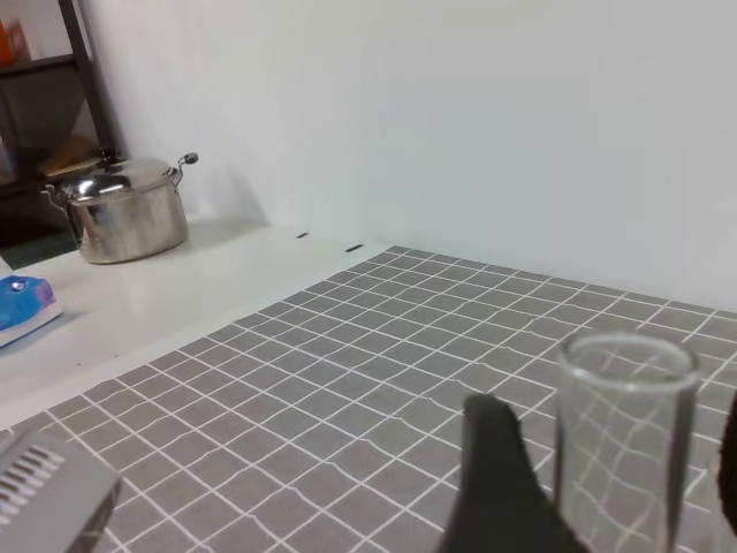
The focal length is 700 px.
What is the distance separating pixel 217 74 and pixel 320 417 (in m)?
0.809

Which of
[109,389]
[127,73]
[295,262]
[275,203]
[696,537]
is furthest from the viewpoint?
[127,73]

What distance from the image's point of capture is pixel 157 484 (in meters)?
0.578

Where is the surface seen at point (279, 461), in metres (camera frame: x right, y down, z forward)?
(-0.064, 0.138, 0.582)

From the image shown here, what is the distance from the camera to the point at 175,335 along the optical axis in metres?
0.863

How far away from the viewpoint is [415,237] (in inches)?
40.04

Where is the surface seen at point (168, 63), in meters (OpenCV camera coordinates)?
(-0.357, -0.441, 1.347)

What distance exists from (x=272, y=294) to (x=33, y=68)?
4.062 ft

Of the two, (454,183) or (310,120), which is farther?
(310,120)

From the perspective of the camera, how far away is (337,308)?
2.856 feet

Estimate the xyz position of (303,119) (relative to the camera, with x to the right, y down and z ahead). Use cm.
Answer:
(-8.2, -27.6, 110.3)

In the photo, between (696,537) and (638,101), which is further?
(638,101)

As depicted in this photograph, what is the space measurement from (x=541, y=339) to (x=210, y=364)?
357 millimetres

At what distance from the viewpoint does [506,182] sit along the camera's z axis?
0.855 metres

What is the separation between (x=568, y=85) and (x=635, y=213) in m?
0.152

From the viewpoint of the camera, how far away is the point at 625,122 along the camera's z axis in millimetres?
711

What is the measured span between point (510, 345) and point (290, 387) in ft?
0.742

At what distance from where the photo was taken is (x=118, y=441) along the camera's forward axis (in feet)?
2.131

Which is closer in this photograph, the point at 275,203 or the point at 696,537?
the point at 696,537

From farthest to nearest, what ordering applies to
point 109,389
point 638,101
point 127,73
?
point 127,73 → point 109,389 → point 638,101

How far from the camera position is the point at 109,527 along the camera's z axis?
0.535m

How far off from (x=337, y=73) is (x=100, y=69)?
0.820 meters

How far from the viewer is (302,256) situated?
108.0cm
